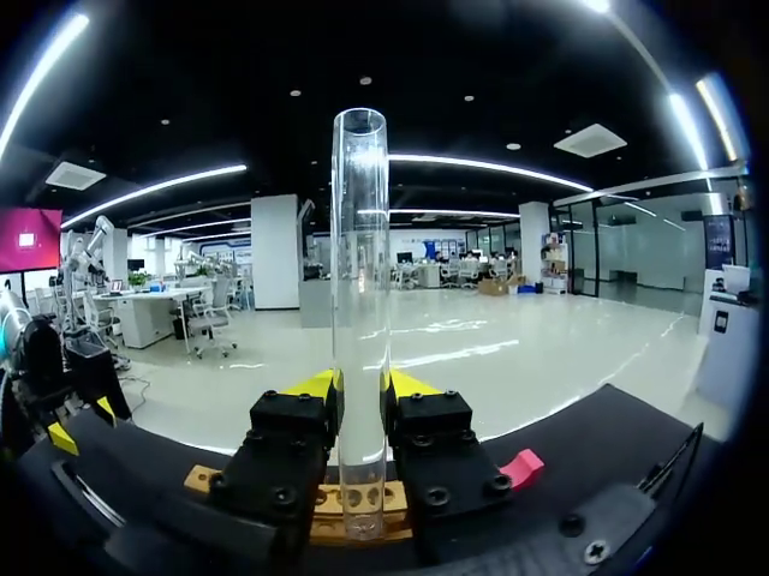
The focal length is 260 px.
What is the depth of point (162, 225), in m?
4.695
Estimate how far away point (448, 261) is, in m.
5.589
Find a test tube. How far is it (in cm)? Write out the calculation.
Pixel: (358, 161)
Edges: (333, 323), (388, 323)
Size in pixels = 388 − 333 = 55 px
Physical size ≈ 2.1 cm
Distance from the camera = focal length × physical size ÷ size in pixels = 260 × 2.1 ÷ 55 = 9.9 cm
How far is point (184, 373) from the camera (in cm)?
195.0
